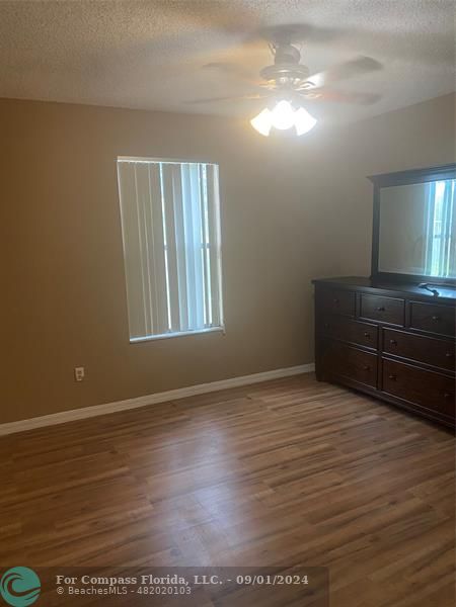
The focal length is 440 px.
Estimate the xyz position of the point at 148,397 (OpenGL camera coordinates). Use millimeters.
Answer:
(-696, -821, -3830)

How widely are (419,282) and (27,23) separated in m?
3.22

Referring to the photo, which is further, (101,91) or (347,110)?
(347,110)

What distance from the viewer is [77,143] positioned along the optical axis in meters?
3.33

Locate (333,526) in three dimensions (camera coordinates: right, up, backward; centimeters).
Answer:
(53, -112, -219)

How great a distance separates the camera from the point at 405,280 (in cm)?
379

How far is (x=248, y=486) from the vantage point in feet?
8.38

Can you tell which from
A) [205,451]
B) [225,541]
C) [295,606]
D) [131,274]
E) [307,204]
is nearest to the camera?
[295,606]

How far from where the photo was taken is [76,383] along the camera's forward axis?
354 centimetres

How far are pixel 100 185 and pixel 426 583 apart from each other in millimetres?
3211

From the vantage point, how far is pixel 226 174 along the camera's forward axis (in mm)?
3898

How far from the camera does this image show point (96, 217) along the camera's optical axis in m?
3.45

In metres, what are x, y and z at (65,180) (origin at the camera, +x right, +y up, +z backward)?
(-1.23, 0.93, -3.32)

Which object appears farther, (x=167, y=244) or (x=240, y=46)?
(x=167, y=244)

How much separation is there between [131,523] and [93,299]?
1810mm

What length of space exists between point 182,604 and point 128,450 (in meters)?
1.37

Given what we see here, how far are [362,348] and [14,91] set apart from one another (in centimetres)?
327

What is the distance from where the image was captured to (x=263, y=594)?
1808mm

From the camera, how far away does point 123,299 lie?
11.9 feet

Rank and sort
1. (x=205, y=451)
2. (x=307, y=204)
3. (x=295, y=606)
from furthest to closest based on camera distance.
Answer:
(x=307, y=204)
(x=205, y=451)
(x=295, y=606)

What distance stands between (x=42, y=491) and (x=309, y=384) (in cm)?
250

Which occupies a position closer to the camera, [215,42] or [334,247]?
[215,42]

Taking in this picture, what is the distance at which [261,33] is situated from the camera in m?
2.22
